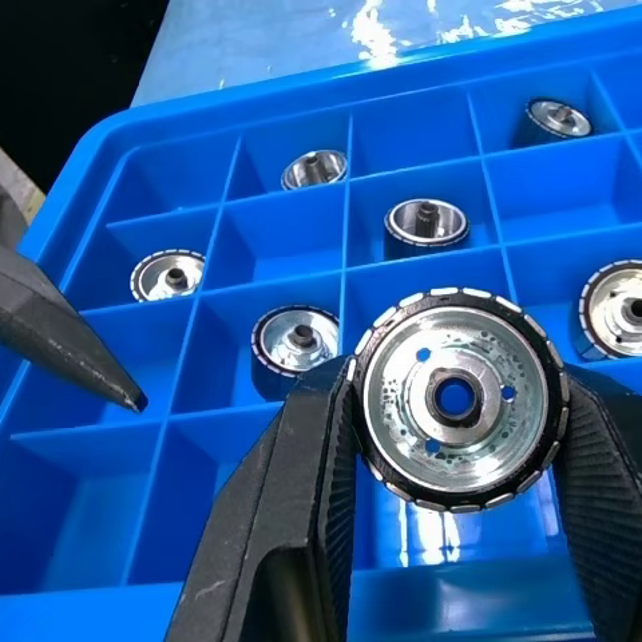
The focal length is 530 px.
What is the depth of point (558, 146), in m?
0.194
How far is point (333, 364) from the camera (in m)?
0.097
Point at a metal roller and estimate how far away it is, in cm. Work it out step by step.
Location: (459, 377)
Endpoints: (445, 288), (477, 510)
Span in pixels = sqrt((477 - 445)^2 + (510 - 288)^2) = 224 px
Real span: about 4.0 cm
Distance = focal length * real span / span in pixels = 530 * 4.0 / 224 = 9.5 cm
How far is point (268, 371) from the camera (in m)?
0.174
